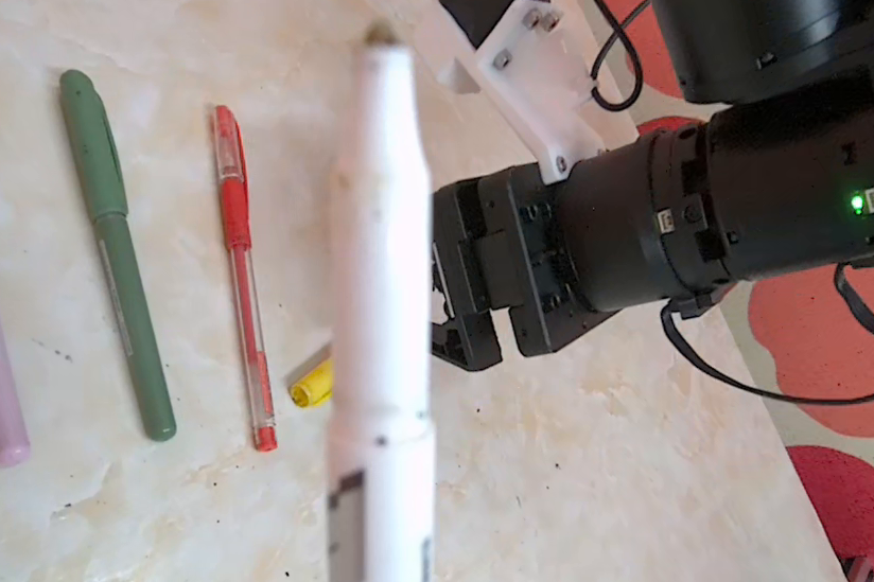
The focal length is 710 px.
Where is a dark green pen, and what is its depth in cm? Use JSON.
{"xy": [88, 126], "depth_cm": 27.2}
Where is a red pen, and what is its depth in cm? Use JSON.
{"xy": [230, 157], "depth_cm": 32.0}
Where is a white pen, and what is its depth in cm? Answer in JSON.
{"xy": [379, 435], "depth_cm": 6.3}
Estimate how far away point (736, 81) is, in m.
0.202
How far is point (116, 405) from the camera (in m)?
0.254
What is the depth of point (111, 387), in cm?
25.5
